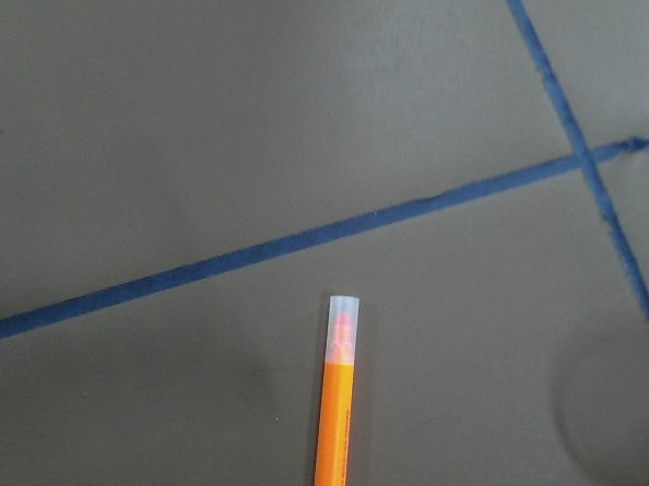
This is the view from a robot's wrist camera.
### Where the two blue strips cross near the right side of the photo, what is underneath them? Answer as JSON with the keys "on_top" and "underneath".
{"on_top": "blue strips", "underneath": "grey surface"}

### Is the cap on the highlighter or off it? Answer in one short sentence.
The cap is on the highlighter.

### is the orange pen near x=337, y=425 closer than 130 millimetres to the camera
no

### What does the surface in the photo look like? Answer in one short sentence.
It is a flat, plain, dull grey surface.

